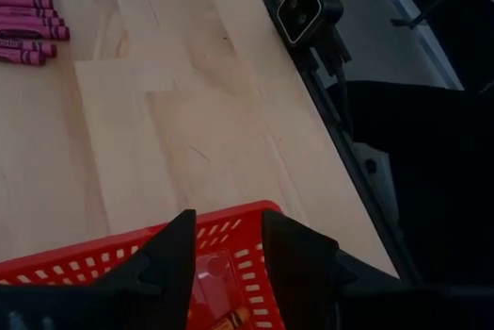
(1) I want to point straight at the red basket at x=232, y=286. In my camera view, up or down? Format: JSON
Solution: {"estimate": "down"}
